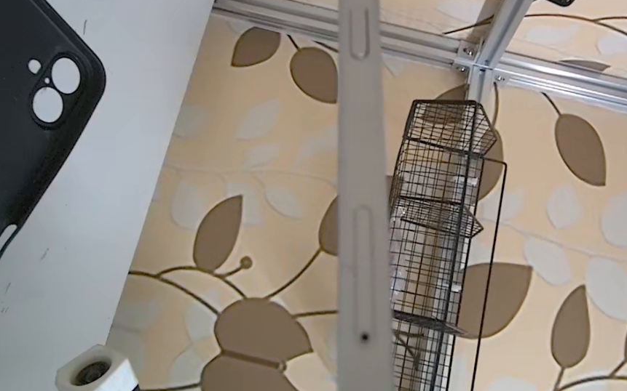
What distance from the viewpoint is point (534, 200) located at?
2.246ft

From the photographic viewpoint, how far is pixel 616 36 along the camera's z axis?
611 millimetres

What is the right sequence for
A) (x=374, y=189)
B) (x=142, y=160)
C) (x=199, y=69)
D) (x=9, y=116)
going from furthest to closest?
(x=199, y=69), (x=142, y=160), (x=9, y=116), (x=374, y=189)

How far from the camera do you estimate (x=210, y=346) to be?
67.9 cm

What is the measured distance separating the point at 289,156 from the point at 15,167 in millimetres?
513

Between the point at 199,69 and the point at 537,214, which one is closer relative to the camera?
the point at 537,214

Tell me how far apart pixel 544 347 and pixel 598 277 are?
127 millimetres

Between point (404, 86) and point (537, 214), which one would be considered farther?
point (404, 86)

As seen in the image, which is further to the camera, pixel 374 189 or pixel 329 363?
pixel 329 363

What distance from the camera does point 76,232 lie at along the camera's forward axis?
1.702 ft

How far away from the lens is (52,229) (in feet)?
1.573

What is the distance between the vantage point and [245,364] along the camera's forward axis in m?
0.670

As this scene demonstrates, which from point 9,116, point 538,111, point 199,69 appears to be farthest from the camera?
point 199,69

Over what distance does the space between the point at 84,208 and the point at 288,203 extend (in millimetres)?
276

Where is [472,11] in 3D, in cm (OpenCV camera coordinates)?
(22.3, -23.7, 65.2)

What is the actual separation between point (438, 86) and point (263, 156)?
28.5cm

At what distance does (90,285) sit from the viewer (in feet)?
1.840

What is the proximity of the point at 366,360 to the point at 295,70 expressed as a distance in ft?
2.398

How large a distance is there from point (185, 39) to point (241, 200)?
0.216 meters

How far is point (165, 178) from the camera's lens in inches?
29.11

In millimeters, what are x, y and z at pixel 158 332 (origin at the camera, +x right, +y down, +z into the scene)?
(-204, 174, 688)

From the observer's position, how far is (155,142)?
63.9cm

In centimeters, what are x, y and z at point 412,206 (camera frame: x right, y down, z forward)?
(13.7, 1.4, 64.2)
